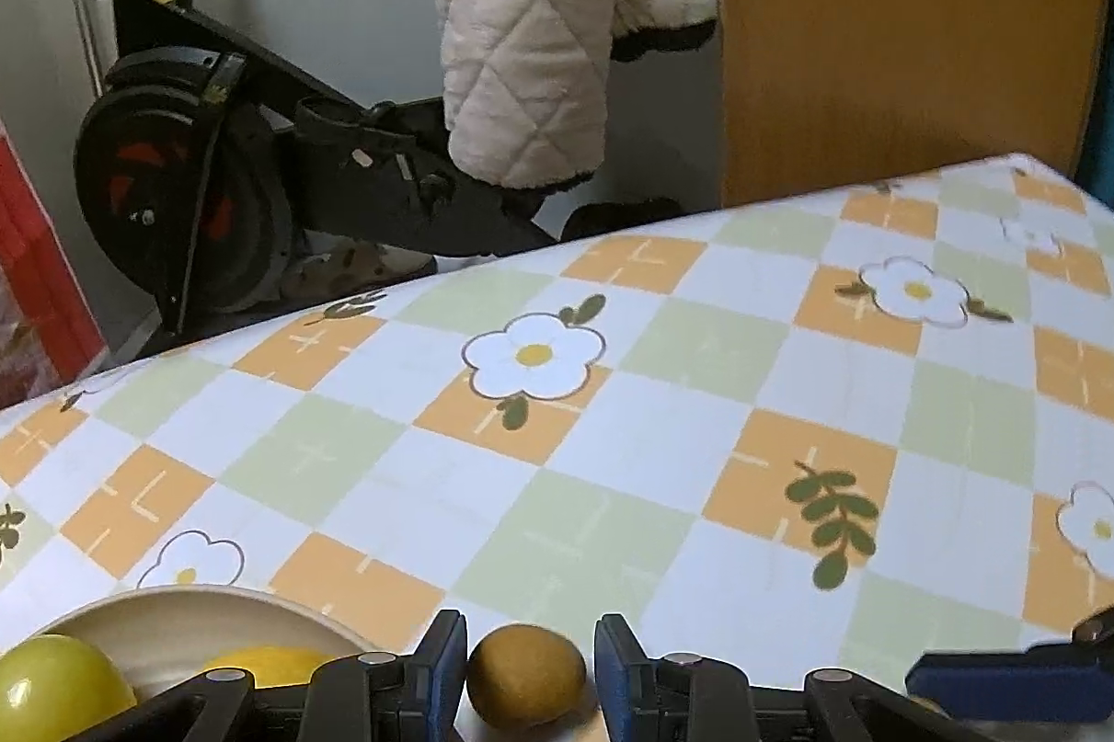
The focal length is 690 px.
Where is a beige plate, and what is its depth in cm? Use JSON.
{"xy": [156, 634], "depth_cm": 17.4}
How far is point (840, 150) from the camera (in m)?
0.456
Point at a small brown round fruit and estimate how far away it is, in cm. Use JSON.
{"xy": [524, 672], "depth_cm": 15.6}
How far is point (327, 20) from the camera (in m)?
0.972
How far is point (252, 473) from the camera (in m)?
0.243
